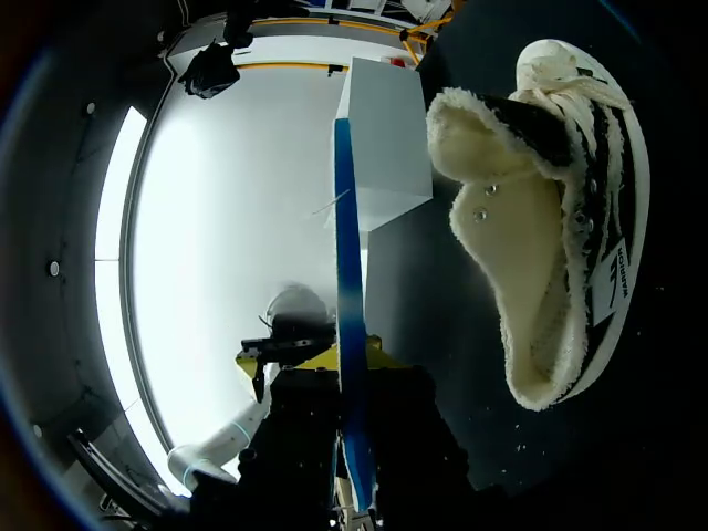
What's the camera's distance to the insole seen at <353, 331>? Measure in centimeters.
Its depth is about 8.1cm.

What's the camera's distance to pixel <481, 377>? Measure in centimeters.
Its depth is about 20.4cm.

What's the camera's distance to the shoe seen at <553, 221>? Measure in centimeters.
Its depth is about 11.3cm.

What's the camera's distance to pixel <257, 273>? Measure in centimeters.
Its depth is about 135.0cm.

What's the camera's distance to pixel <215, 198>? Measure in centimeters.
Its depth is about 129.4cm.

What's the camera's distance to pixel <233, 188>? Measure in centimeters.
Its depth is about 131.9cm.

